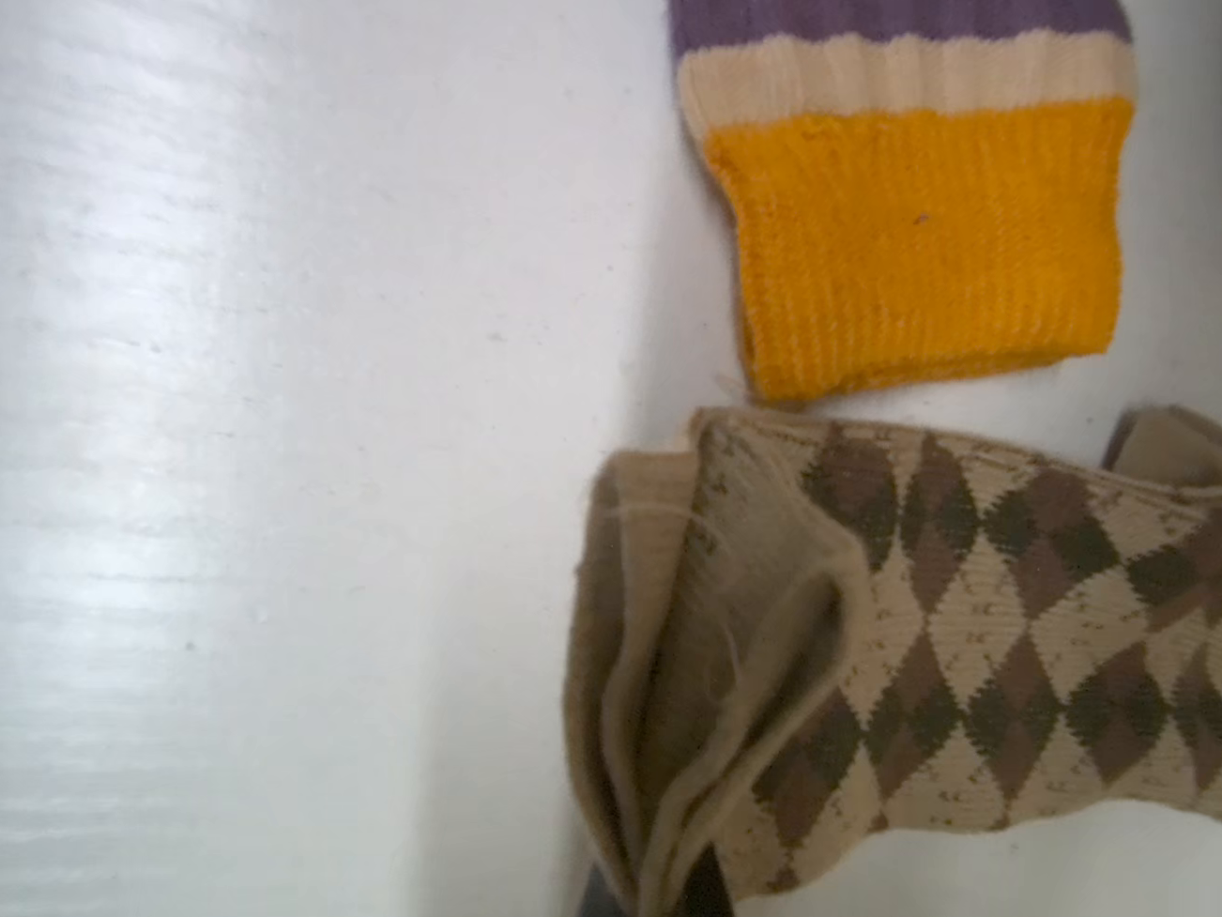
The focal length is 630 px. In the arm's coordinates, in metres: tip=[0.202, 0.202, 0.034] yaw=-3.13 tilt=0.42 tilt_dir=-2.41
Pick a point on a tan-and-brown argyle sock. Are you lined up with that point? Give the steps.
Tan-and-brown argyle sock: at (893, 625)
Where the gripper would land: (595, 756)
Offset right in the image: about 0.058 m
Offset up in the image: about 0.021 m
Image right, in the arm's axes = (cos(yaw), sin(yaw)) = (cos(-3.13), sin(-3.13)) = (-1.000, -0.012)
Image up, in the arm's axes = (-sin(yaw), cos(yaw)) = (0.012, -1.000)
Move = offset right * image right + offset up * image up = 0.058 * (-1.000, -0.012) + 0.021 * (0.012, -1.000) = (-0.058, -0.022) m
New position = tip + move = (0.202, 0.202) + (-0.058, -0.022) = (0.144, 0.180) m
Length of the move = sqrt((-0.058)^2 + (-0.022)^2) = 0.062 m
Lined up (within 0.02 m)? 0.062 >= 0.02, so no
